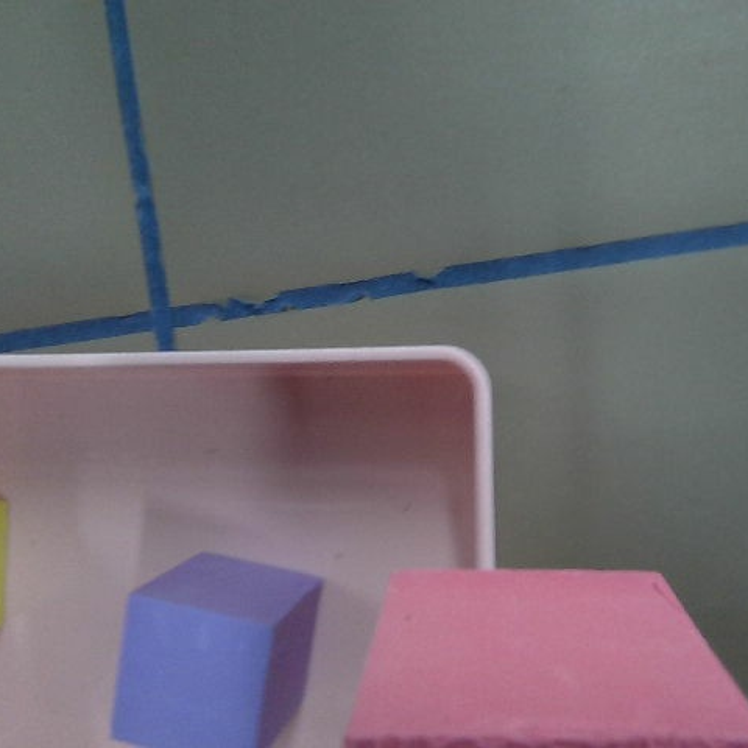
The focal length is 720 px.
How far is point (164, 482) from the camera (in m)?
0.345
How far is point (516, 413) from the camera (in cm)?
32.6
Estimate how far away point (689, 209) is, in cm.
31.5
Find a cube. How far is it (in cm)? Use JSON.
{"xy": [212, 669], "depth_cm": 28.0}
